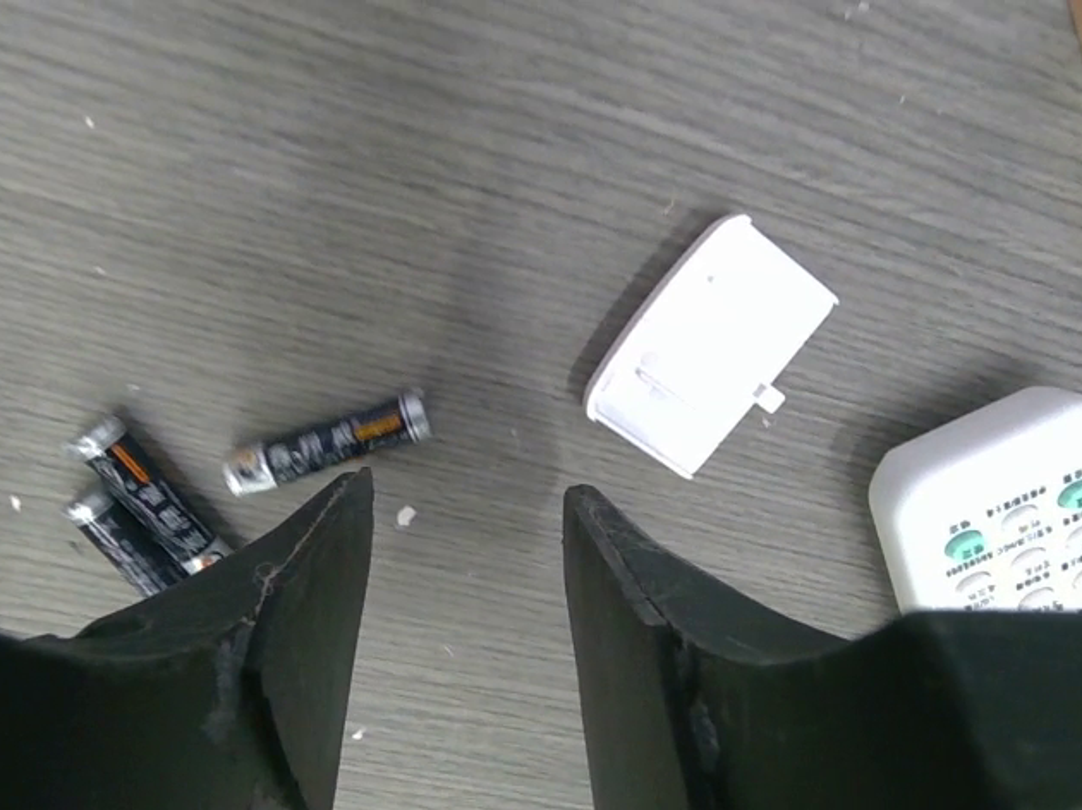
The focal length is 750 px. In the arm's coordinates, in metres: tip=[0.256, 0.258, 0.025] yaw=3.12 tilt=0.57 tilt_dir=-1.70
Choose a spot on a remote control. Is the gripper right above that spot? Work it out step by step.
Remote control: pixel (998, 496)
Spot straight below the gripper: (462, 474)
Error right in the image ≈ 0.111 m
Error up in the image ≈ -0.001 m
Image right, in the arm's axes = (cos(yaw), sin(yaw)) = (cos(3.12), sin(3.12)) = (-1.000, 0.022)
Image up, in the arm's axes = (-sin(yaw), cos(yaw)) = (-0.022, -1.000)
Move = error right · image right + error up · image up = 0.111 · (-1.000, 0.022) + (-0.001) · (-0.022, -1.000) = (-0.111, 0.003) m
Target = tip + move = (0.256, 0.258) + (-0.111, 0.003) = (0.145, 0.261) m
Distance to move = √((-0.111)² + 0.003²) = 0.111 m
Lined up (within 0.02 m)? 0.111 ≥ 0.02, so no
